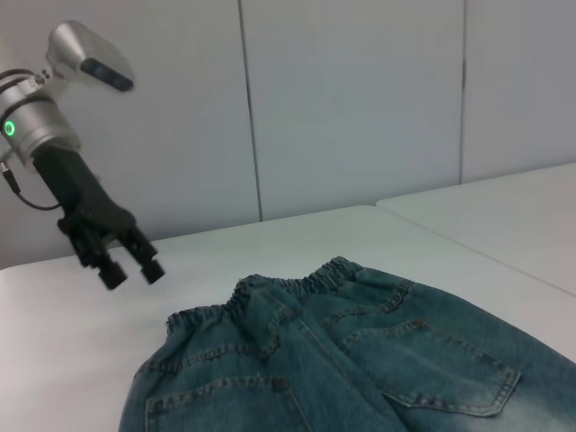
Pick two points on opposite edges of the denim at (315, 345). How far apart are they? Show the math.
Actual size ≈ 31.6 cm
Opposite edges: (164, 345), (544, 345)
Size in pixels = 544 − 164 = 380 px
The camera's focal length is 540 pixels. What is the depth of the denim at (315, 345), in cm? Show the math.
Distance from the camera = focal length × actual size ÷ size in pixels = 540 × 31.6 ÷ 380 = 44.9 cm
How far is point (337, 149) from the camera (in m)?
0.874
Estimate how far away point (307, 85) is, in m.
0.820
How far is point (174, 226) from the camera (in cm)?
82.9
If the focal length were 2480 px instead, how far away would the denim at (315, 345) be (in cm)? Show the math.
Distance from the camera = focal length × actual size ÷ size in pixels = 2480 × 31.6 ÷ 380 = 206.2 cm
